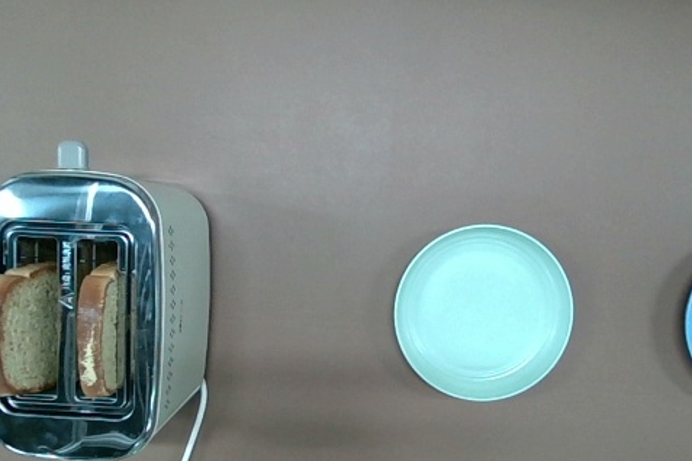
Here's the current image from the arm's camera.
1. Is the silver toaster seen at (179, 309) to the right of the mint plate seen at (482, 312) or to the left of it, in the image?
left
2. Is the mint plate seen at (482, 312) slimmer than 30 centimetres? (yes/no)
yes
